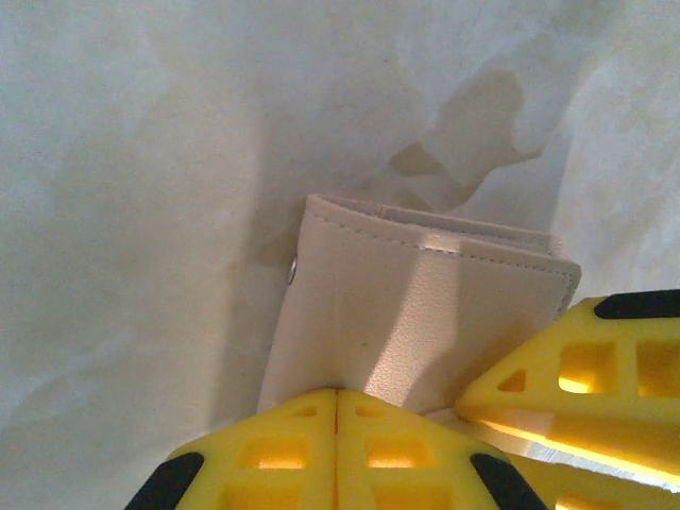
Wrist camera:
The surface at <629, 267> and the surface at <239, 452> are 5.5 inches apart.
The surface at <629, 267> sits 5.5 inches from the camera.
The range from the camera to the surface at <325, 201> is 3.2 inches.
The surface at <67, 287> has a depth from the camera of 3.0 inches.
